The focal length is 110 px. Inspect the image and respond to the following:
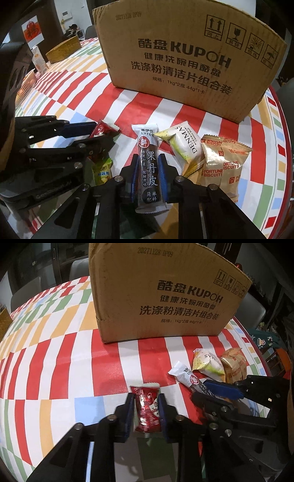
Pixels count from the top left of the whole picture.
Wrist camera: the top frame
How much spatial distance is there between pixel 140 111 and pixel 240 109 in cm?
14.7

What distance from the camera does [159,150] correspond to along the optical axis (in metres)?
0.136

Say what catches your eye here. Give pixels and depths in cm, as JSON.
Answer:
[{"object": "satin white-and-green wrapper", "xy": [185, 149], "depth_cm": 10.8}, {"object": "dark fruit-leather bar", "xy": [150, 169], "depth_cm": 10.4}]

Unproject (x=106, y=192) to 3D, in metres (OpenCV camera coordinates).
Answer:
(-0.028, 0.043, 0.061)

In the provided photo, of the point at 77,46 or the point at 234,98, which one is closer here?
the point at 234,98

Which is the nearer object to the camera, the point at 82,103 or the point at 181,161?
the point at 181,161

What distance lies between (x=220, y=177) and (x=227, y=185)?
13 millimetres

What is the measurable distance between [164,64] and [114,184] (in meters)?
0.132

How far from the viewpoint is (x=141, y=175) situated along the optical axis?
3.99 inches

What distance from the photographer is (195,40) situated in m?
0.078

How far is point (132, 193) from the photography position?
6.8 centimetres

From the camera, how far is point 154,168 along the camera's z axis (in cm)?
10.5

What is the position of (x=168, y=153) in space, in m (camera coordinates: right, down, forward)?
(0.024, 0.032, 0.133)

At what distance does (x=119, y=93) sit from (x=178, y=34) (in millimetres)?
140

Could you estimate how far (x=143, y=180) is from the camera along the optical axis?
9.7 cm

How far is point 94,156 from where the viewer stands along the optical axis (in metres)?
0.123

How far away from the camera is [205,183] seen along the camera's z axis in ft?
0.286

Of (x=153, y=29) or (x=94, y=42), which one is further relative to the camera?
(x=94, y=42)
